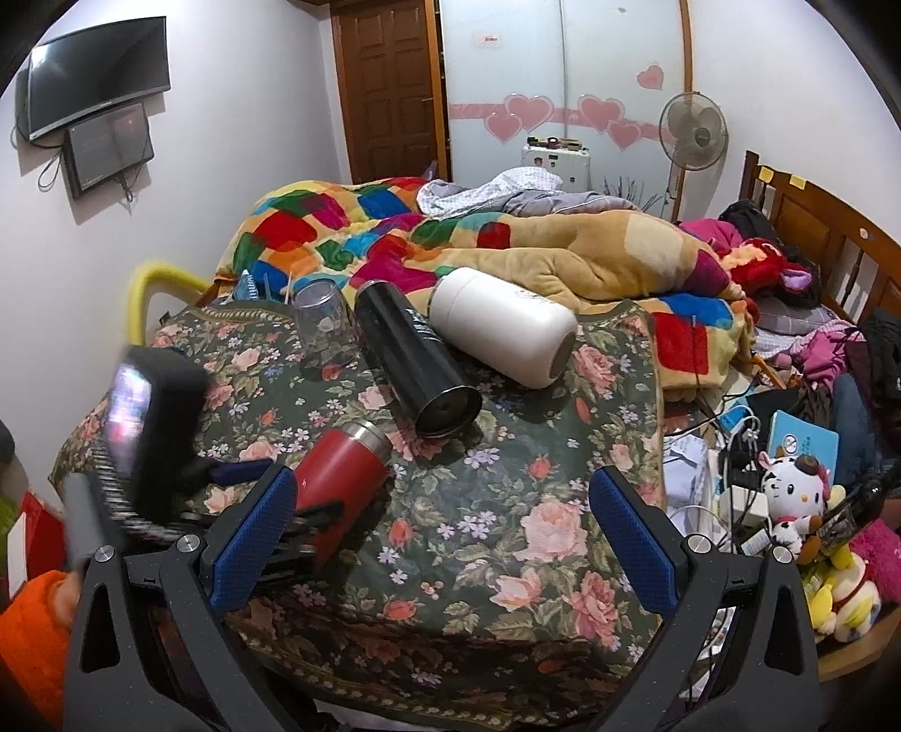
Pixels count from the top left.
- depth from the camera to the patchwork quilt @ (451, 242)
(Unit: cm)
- Roughly 79.2 cm from the viewpoint.
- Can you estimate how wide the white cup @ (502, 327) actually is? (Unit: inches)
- I'd say 3.2 in.
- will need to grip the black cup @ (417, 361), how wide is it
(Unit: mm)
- Just about 61 mm.
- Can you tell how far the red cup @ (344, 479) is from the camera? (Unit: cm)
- 23.2 cm.
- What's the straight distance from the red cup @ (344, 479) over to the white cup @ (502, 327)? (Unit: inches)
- About 7.2 in apart.
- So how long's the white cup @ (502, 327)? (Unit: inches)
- close to 5.7 in
